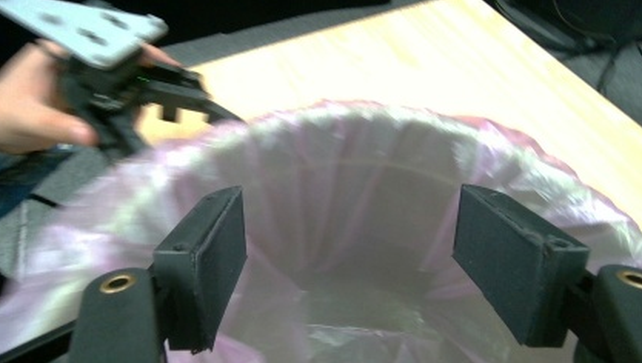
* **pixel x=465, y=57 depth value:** 18.4 in.
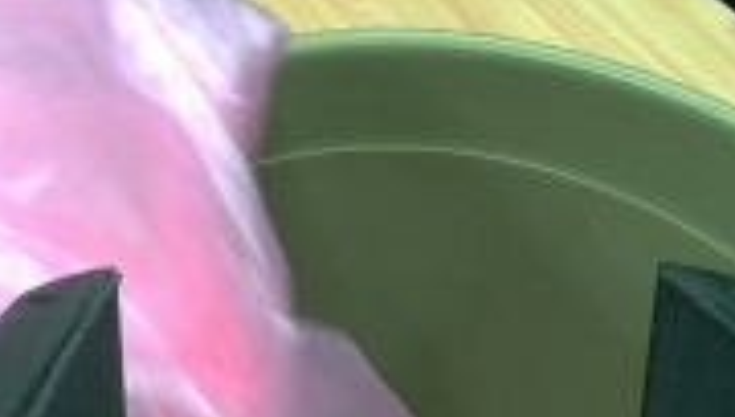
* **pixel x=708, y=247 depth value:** 8.8 in.
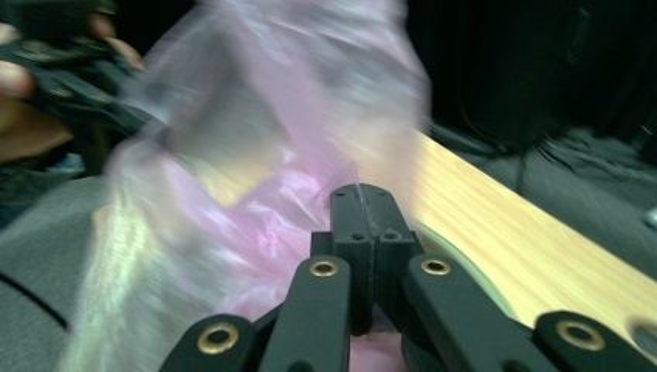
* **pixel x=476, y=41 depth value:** 57.1 in.
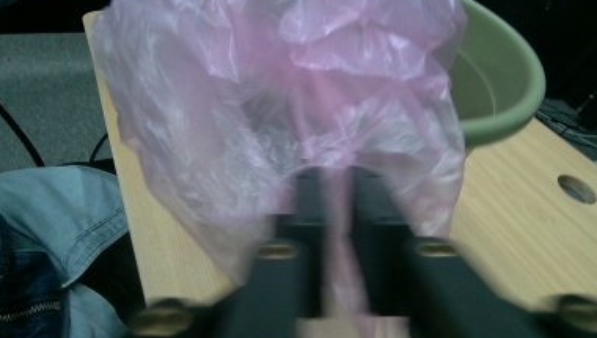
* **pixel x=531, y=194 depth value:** 16.3 in.
